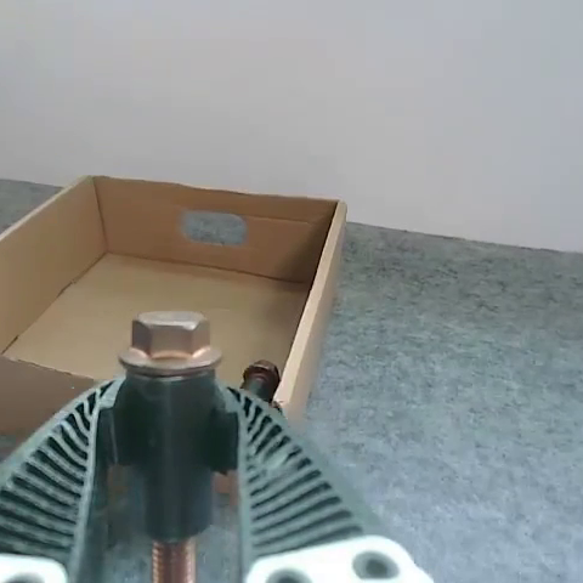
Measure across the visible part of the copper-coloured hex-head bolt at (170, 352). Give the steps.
Physical size ≈ 1.3 cm
Edges: (170, 311), (170, 375)
Size in the image = 375 − 311 = 64 px
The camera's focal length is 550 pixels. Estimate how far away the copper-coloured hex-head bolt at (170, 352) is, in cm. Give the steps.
Depth = focal length × physical size ÷ size in the image = 550 × 1.3 ÷ 64 = 11.2 cm
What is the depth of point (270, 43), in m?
0.438
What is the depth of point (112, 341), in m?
0.355
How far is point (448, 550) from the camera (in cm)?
22.7
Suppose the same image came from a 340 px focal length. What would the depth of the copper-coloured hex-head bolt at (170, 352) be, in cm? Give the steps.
Depth = focal length × physical size ÷ size in the image = 340 × 1.3 ÷ 64 = 6.9 cm
